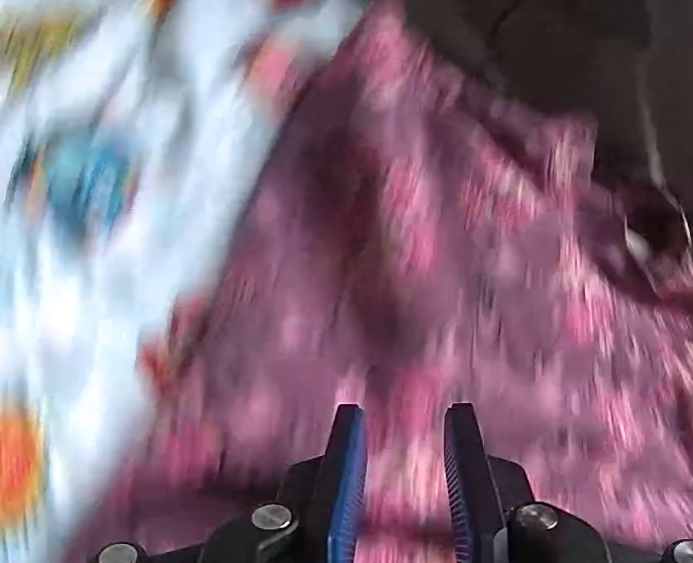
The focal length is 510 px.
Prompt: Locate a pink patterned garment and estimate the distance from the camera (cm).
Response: x=432, y=243, 21 centimeters

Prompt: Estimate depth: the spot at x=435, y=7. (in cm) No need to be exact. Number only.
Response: 32

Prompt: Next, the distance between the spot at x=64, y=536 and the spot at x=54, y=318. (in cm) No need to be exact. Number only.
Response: 7

